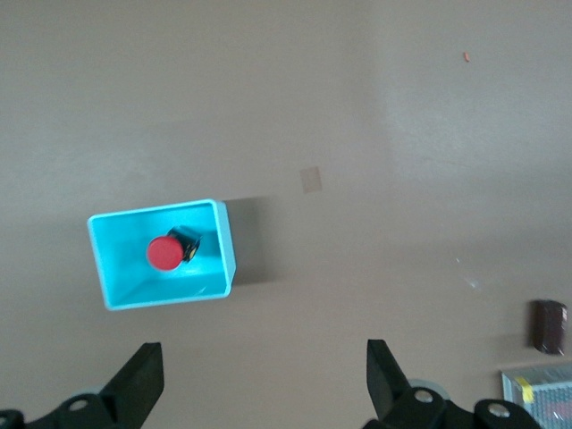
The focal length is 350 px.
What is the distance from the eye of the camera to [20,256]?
456 millimetres

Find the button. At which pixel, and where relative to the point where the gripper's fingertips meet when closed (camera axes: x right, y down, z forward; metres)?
[163,254], offset (-0.123, -0.024, 0.202)

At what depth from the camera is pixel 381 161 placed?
1.377 feet

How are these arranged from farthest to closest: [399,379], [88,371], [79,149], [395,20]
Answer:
[88,371] → [79,149] → [395,20] → [399,379]

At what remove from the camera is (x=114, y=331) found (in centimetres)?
46.6

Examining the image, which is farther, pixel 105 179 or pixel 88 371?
pixel 88 371

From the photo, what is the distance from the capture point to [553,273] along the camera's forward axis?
16.86 inches

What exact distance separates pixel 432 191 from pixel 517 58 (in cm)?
17.8

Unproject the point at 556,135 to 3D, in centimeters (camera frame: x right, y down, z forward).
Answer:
(31.6, -9.8, 40.5)

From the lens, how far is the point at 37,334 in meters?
0.47

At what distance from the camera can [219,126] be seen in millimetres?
423

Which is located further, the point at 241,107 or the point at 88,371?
the point at 88,371

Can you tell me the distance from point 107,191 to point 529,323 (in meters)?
0.56

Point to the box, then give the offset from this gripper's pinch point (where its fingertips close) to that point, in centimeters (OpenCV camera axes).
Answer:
(225, 242), offset (-6.2, -3.5, 23.1)

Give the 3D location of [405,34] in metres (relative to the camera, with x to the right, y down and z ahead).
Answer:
(0.135, -0.213, 0.397)

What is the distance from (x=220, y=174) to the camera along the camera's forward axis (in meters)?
0.43

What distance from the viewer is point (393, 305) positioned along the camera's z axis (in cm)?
44.4

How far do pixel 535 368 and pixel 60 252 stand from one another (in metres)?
0.64

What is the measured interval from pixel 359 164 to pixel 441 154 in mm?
99
